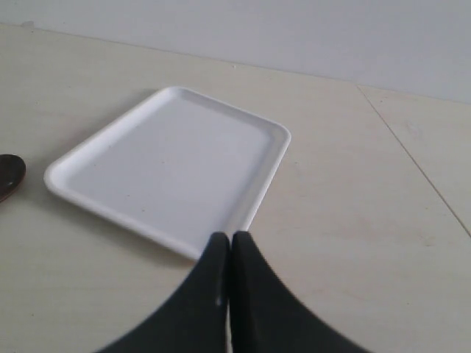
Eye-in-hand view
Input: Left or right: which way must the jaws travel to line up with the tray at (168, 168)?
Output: Left
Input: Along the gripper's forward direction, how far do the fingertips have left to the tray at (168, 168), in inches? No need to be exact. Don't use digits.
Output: Ten inches
